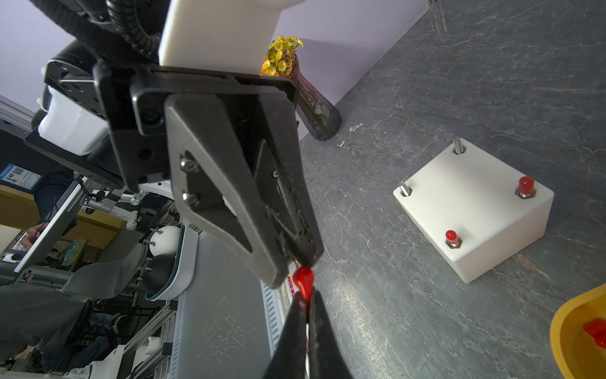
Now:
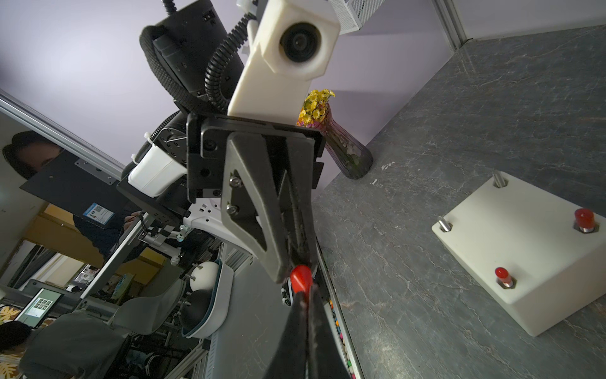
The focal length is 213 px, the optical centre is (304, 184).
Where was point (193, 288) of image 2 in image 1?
[154, 253]
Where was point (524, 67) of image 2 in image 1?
[492, 29]
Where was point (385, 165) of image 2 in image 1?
[353, 126]
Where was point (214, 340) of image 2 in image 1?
[181, 301]
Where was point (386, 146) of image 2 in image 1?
[355, 107]
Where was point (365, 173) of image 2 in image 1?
[333, 134]
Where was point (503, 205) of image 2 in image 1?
[459, 171]
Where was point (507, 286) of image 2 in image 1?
[454, 246]
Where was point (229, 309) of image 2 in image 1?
[196, 271]
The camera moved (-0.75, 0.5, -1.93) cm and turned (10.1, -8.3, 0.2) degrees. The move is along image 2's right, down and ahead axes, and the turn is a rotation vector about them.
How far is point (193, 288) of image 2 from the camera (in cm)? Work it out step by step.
Same point in image 1: (154, 253)
Lens distortion: small, but non-square pixels can throw off triangulation
Depth ~ 77.1 cm
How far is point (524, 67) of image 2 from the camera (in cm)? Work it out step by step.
Same point in image 1: (492, 29)
Lens distortion: small, but non-square pixels can throw off triangulation
Depth ~ 45.4 cm
